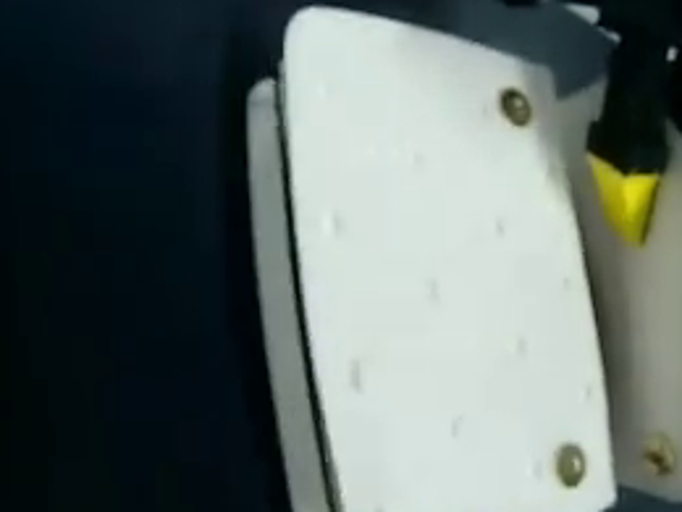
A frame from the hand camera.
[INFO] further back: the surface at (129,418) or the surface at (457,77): surface at (457,77)
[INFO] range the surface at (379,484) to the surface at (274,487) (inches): 2
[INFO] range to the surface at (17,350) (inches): 6
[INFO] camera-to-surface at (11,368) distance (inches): 6
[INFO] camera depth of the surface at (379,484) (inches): 6
